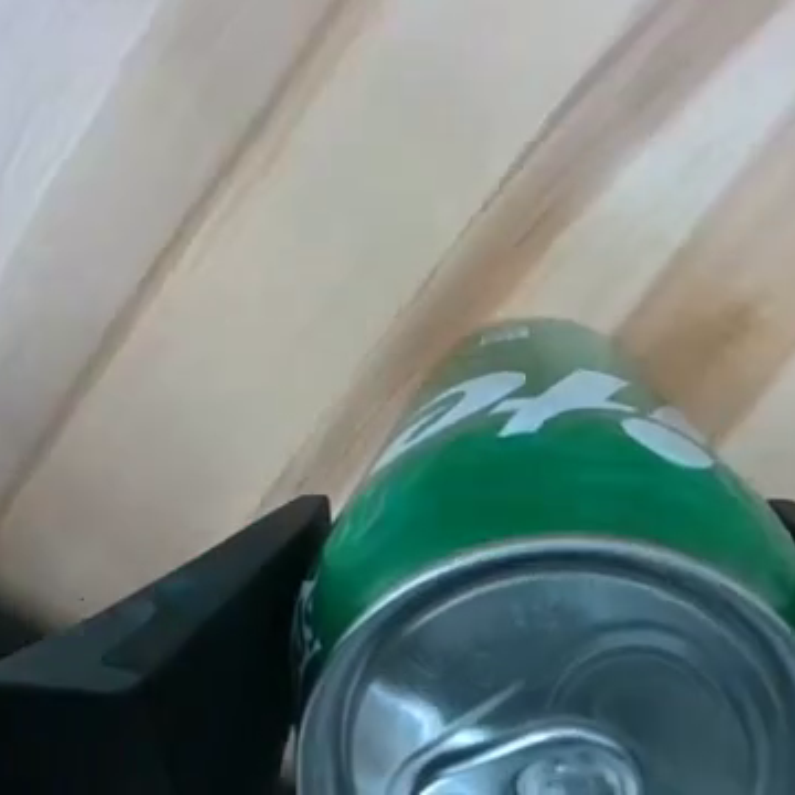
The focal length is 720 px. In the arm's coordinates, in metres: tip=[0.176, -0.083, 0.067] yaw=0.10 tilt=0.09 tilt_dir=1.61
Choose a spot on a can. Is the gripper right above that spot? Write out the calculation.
Can: at (557, 617)
Spot straight below the gripper: (545, 528)
Error right in the image ≈ -0.002 m
Error up in the image ≈ 0.009 m (measured in the arm's xy plane; from this camera angle, the point appears below the landing spot)
Image right, in the arm's axes = (cos(yaw), sin(yaw)) = (cos(0.10), sin(0.10)) = (0.995, 0.100)
Image up, in the arm's axes = (-sin(yaw), cos(yaw)) = (-0.100, 0.995)
Move = error right × image right + error up × image up = -0.002 × (0.995, 0.100) + 0.009 × (-0.100, 0.995) = (-0.003, 0.009) m
New position = tip + move = (0.176, -0.083) + (-0.003, 0.009) = (0.173, -0.074) m
Length of the move = √((-0.003)² + 0.009²) = 0.009 m
Lined up (within 0.02 m)? 0.009 < 0.02, so yes
